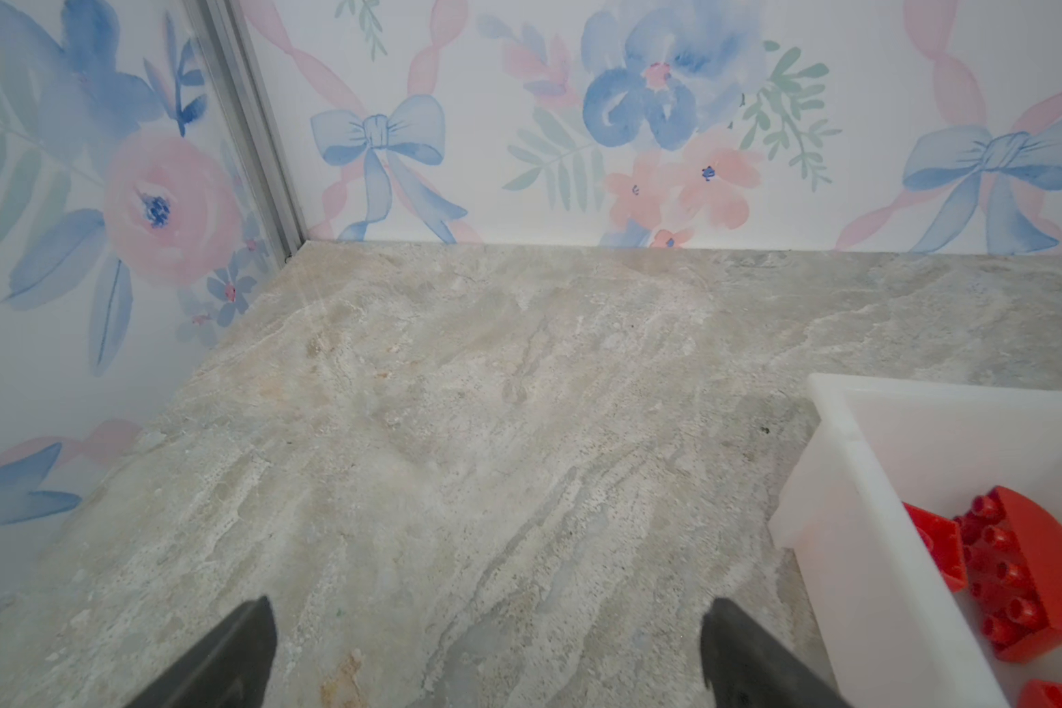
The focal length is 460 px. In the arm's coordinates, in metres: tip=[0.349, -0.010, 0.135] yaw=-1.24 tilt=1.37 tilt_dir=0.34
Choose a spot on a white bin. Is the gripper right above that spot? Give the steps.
White bin: pixel (849, 452)
Where the gripper would land: below the image
Offset right in the image ≈ 0.138 m
Offset up in the image ≈ 0.076 m
Image right, in the arm's axes = (cos(yaw), sin(yaw)) = (cos(-1.24), sin(-1.24)) = (0.325, -0.946)
Image up, in the arm's axes = (-sin(yaw), cos(yaw)) = (0.946, 0.325)
Move = offset right · image right + offset up · image up = 0.138 · (0.325, -0.946) + 0.076 · (0.946, 0.325) = (0.117, -0.106) m
Target = tip + move = (0.349, -0.010) + (0.117, -0.106) = (0.466, -0.116) m
Distance to move = √(0.117² + (-0.106)²) = 0.158 m
Lined up (within 0.02 m)? 0.158 ≥ 0.02, so no
